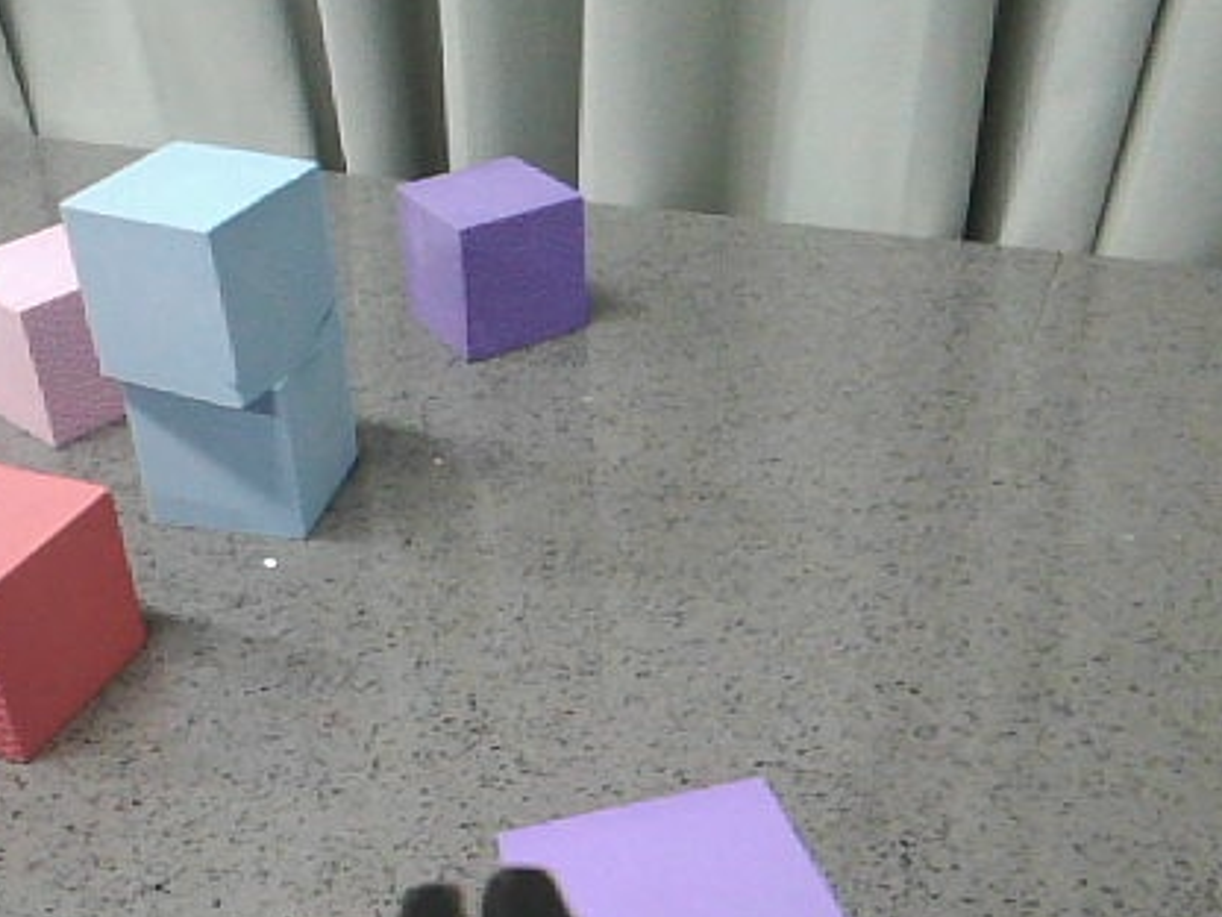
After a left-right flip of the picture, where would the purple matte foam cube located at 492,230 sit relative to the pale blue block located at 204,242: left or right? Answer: left
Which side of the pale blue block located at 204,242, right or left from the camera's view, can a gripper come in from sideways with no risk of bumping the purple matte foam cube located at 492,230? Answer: left
